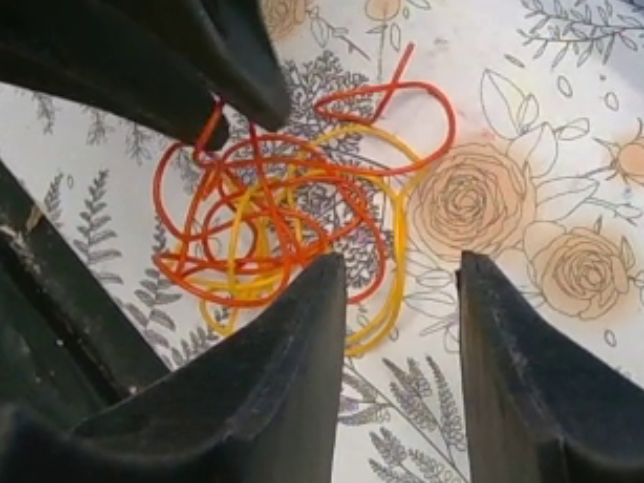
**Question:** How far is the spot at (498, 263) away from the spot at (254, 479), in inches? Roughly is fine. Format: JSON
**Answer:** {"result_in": 8}

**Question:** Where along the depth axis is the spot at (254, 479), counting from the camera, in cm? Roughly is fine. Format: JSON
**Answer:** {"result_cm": 7}

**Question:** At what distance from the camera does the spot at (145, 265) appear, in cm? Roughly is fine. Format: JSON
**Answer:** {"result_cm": 30}

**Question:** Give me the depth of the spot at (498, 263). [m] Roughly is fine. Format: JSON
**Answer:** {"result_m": 0.25}

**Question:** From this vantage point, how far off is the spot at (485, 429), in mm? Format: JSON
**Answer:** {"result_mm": 98}

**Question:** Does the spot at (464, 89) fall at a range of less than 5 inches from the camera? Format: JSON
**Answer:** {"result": false}

